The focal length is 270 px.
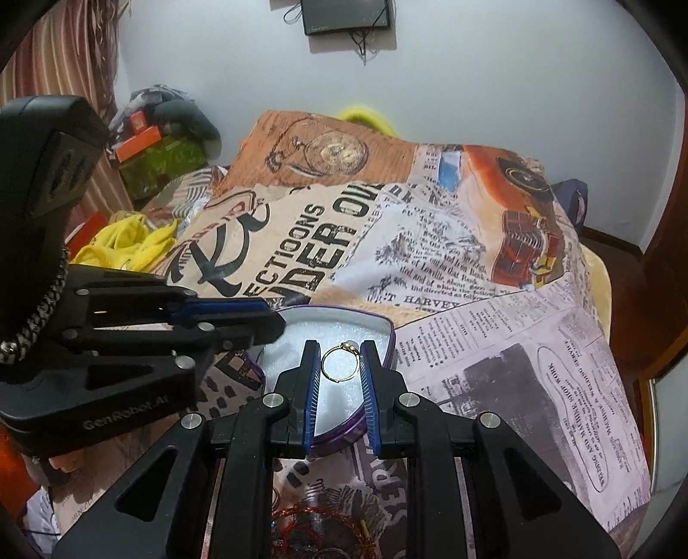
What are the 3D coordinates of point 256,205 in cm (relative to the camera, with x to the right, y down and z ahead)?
(-13.5, -13.5, 42.6)

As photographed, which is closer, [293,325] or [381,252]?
[293,325]

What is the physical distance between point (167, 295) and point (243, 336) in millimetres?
50

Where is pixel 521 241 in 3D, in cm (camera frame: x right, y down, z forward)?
(22.7, -5.3, 26.4)

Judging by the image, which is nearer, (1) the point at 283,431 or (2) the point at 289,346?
(1) the point at 283,431

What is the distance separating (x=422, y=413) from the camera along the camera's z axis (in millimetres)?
71

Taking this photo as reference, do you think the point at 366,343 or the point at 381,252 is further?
the point at 381,252

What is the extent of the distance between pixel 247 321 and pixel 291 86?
1.42 m

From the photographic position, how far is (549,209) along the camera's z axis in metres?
0.38

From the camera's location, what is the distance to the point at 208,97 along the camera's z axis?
1184 millimetres

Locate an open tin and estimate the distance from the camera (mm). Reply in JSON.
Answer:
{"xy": [377, 325], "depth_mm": 171}

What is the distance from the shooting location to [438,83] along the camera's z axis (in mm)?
888

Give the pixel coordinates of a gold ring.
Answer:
(339, 363)

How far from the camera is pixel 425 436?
0.06m

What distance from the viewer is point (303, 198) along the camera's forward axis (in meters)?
0.31

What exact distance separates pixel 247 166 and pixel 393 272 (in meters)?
0.45

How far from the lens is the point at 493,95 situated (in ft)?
2.71

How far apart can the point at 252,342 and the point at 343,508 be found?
10.7 centimetres

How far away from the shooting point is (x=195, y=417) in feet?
0.21
